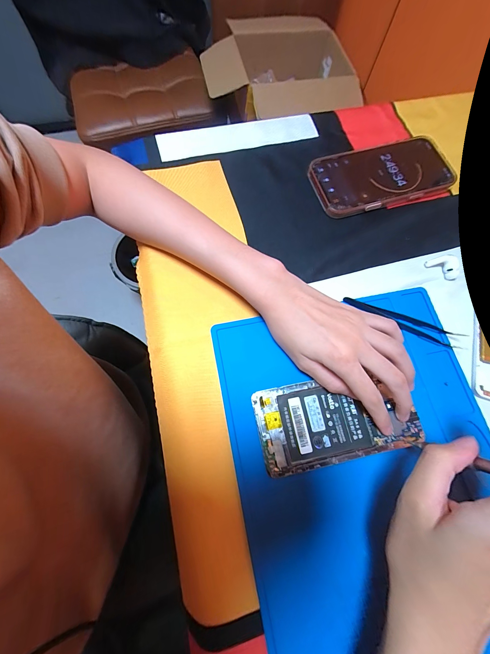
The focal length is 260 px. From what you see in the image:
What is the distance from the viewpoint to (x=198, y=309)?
0.27 metres

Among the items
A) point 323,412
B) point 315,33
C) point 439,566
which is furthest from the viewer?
point 315,33

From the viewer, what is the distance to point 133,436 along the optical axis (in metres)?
0.35

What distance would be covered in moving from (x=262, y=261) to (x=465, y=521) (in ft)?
0.69

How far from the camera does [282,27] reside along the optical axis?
728mm

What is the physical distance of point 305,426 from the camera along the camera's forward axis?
0.23 metres

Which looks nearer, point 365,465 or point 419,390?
point 365,465

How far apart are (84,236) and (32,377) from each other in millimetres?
1134

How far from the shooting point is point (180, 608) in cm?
43.8

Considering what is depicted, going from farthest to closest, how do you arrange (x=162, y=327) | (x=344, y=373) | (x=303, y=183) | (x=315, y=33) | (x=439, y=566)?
(x=315, y=33) > (x=303, y=183) > (x=162, y=327) > (x=344, y=373) > (x=439, y=566)

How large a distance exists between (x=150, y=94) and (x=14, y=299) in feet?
3.31

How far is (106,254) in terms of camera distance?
118.2cm

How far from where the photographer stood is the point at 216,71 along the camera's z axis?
769 millimetres

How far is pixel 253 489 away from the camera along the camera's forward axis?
22.1 centimetres

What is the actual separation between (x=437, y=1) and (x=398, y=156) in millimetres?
795

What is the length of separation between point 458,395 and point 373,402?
10.8cm

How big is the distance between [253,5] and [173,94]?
35.3 cm

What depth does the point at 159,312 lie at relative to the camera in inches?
10.78

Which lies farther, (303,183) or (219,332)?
(303,183)

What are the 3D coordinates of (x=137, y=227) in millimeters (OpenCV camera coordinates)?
(-104, -97, 254)

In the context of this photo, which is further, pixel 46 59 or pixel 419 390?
pixel 46 59

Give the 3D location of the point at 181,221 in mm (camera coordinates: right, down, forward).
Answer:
(-58, -97, 242)

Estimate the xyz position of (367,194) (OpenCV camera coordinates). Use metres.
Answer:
(0.141, -0.152, 0.303)
